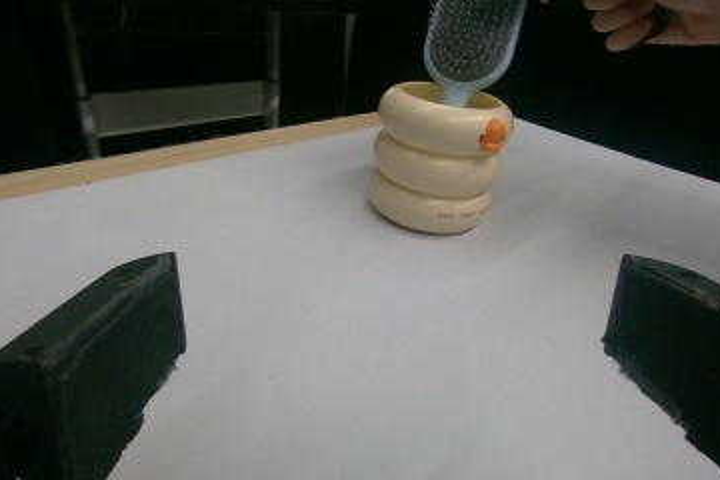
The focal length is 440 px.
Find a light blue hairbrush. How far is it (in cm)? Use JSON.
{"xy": [473, 47], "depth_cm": 32.1}
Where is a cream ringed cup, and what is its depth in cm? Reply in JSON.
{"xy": [439, 167], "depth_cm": 31.1}
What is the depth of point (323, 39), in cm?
198.6
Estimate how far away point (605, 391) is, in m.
0.232
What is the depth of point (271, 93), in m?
1.917
